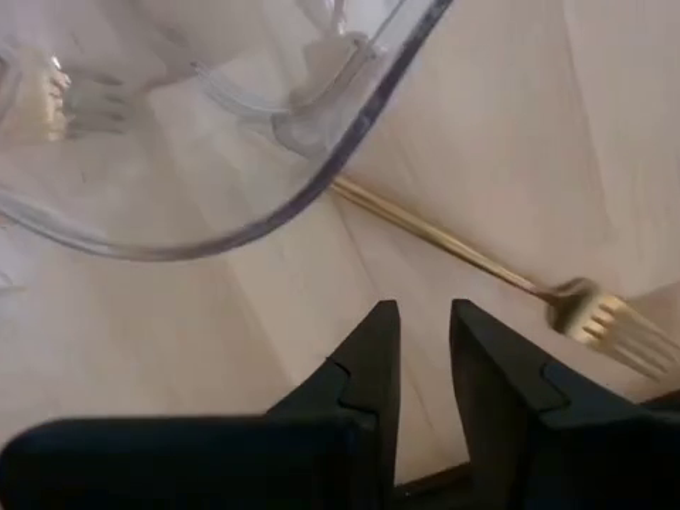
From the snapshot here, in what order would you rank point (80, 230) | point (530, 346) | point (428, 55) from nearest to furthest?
point (530, 346) → point (428, 55) → point (80, 230)

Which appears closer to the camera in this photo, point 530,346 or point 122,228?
point 530,346

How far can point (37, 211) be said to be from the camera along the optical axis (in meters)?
0.171

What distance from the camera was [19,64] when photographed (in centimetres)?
15.7

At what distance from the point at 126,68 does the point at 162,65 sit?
0.012 m

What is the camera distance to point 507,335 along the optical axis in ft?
0.278

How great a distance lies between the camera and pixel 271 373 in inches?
7.42

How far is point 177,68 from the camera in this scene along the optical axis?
157mm

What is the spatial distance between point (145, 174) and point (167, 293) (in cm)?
4.5

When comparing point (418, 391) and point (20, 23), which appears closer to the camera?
point (20, 23)

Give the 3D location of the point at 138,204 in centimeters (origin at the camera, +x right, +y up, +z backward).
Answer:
(-7.2, 1.8, -17.0)

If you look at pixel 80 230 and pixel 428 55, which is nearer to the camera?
pixel 428 55

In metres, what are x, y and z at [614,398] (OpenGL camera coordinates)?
(0.038, -0.020, -0.061)

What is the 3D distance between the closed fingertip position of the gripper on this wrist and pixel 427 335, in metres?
0.077

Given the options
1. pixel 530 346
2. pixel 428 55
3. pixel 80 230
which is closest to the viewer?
pixel 530 346

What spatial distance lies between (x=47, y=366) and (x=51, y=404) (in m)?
0.018

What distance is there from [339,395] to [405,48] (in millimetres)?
127

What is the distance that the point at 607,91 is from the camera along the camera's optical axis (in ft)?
0.504

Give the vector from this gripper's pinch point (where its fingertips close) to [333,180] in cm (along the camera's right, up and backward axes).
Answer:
(-2.2, 4.6, -5.8)

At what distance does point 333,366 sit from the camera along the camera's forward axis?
0.074 m

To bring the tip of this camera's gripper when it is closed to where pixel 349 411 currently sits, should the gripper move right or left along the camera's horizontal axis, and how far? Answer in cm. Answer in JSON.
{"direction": "left", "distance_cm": 1.8}

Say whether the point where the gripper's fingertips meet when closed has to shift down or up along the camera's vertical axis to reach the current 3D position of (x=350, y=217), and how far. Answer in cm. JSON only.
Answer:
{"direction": "up", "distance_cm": 3.3}

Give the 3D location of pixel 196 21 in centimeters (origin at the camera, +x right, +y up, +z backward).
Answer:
(-4.6, 7.5, -15.2)

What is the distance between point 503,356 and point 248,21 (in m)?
0.133

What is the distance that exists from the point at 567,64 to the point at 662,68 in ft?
0.113

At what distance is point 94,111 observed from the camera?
0.526ft

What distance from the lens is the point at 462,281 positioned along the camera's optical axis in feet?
0.574
